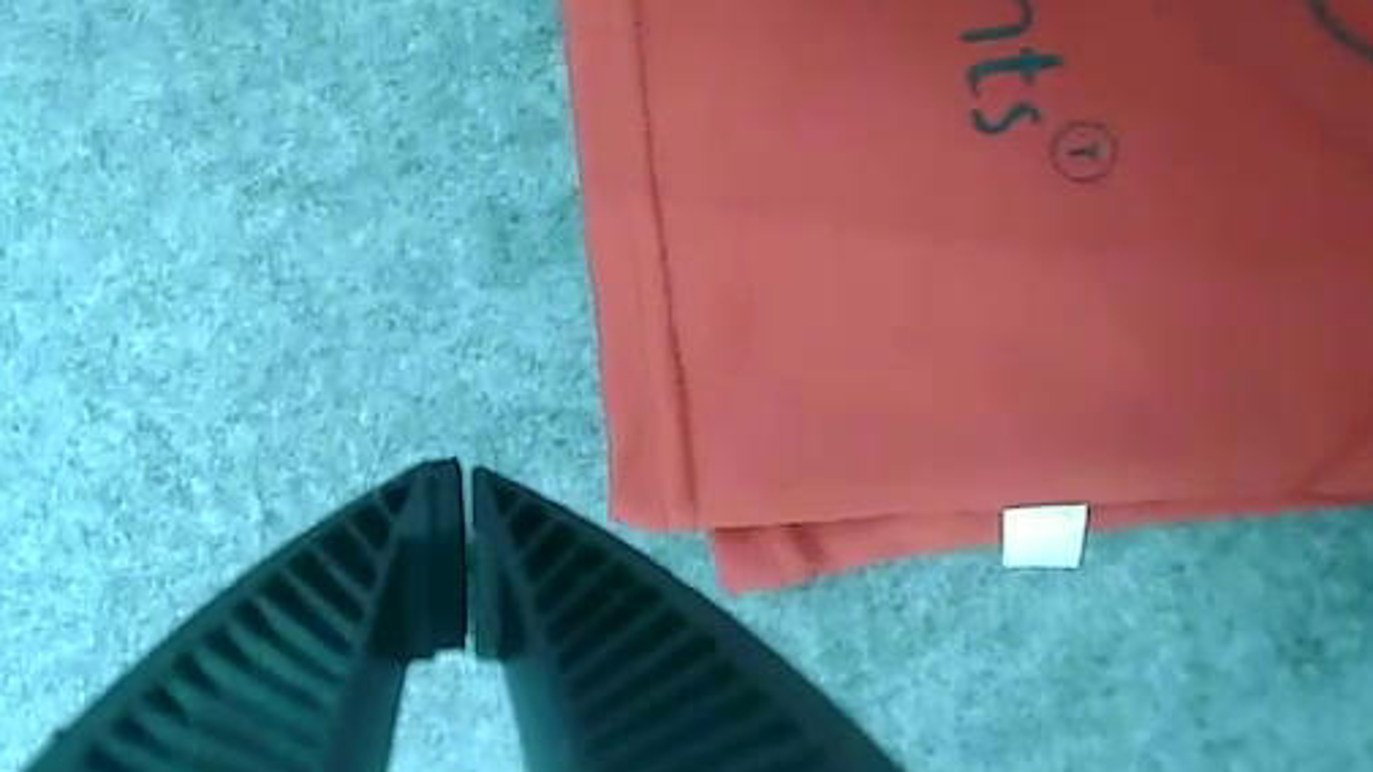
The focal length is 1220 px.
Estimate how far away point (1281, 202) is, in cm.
20.8
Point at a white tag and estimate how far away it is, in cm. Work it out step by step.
Position in the image: (1045, 539)
Endpoints: (1001, 536), (1086, 536)
Size in pixels = 1086 - 1001 = 85 px
Real size ~ 1.6 cm
Depth = focal length * real size / size in pixels = 1220 * 1.6 / 85 = 23.0 cm
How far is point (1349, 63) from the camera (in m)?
0.206
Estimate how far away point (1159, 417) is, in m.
0.214
